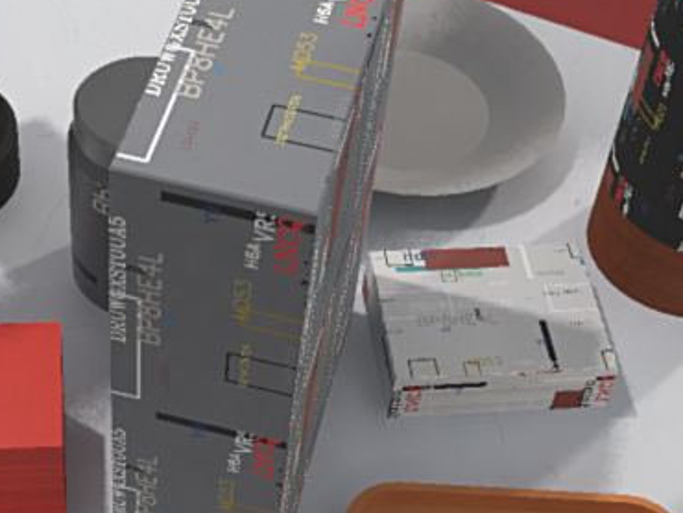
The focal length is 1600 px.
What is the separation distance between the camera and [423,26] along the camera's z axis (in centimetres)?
82.7

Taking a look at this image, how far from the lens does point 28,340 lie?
1.975ft

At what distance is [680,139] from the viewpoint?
0.658 m

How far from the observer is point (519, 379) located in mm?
660

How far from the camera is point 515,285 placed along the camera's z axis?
690 mm

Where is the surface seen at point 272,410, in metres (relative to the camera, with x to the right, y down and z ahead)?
(-0.022, 0.048, 0.497)

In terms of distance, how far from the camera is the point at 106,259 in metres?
0.659

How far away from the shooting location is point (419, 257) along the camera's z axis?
0.695 metres

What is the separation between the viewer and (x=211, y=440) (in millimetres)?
515

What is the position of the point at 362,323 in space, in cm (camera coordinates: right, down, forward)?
(0.9, 3.0, 70.2)

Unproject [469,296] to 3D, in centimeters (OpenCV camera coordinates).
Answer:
(5.4, 1.7, 68.3)

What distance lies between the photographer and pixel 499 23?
0.820 meters
